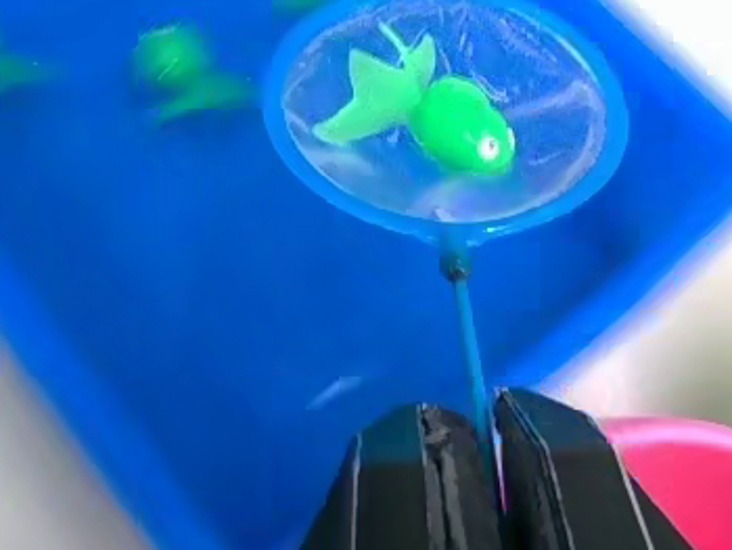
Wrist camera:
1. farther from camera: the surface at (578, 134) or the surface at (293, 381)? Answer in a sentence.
It would be the surface at (293, 381).
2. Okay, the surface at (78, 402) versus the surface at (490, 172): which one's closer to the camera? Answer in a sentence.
The surface at (490, 172) is nearer the lens.
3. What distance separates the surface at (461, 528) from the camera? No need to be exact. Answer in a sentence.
It's roughly 67 mm from the lens.
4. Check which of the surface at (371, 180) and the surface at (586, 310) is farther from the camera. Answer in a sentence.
The surface at (586, 310) is the farther one.
